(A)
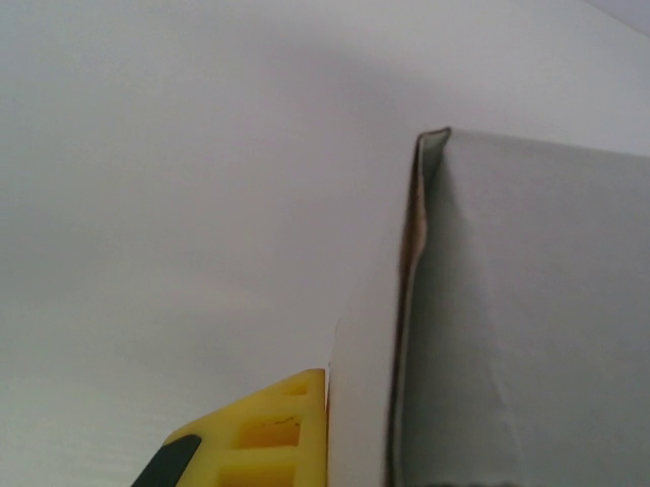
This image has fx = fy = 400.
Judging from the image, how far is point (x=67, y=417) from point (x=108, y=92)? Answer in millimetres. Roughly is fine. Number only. 160
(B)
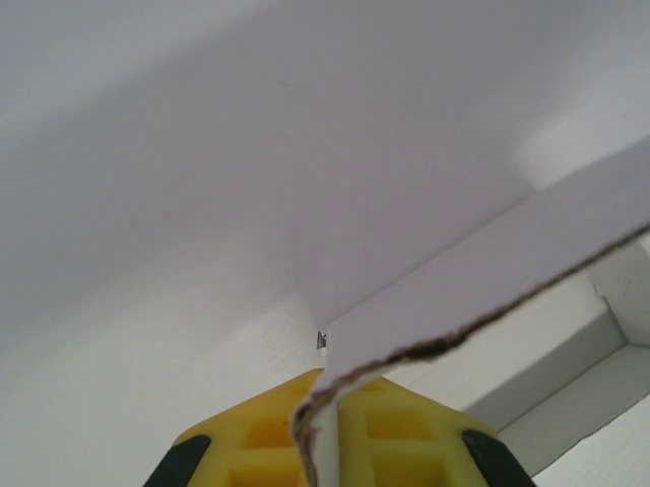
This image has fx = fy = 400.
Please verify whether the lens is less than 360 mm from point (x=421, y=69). yep
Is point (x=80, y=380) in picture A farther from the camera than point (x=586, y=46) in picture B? nope
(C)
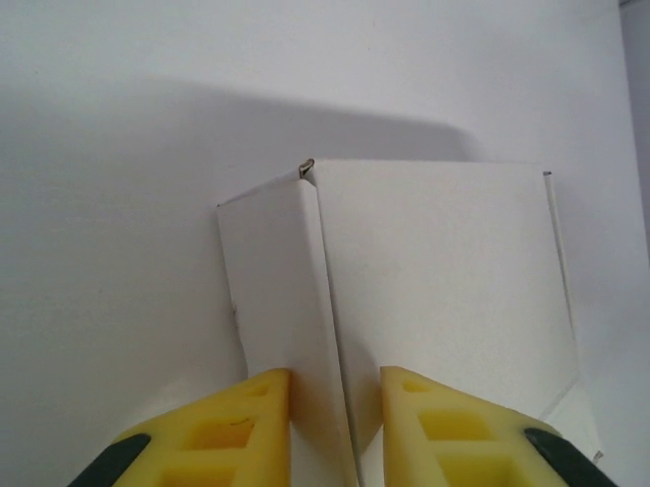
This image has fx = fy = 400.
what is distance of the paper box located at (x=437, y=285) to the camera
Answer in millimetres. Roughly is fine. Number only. 113
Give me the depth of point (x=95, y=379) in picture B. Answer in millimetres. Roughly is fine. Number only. 197
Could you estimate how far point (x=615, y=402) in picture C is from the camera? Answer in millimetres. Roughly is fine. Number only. 405
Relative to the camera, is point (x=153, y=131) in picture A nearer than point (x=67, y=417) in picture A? nope
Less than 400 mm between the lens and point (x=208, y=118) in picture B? yep
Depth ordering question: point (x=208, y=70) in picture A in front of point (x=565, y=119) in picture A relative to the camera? yep
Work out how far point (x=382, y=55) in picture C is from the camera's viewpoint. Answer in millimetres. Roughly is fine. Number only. 178
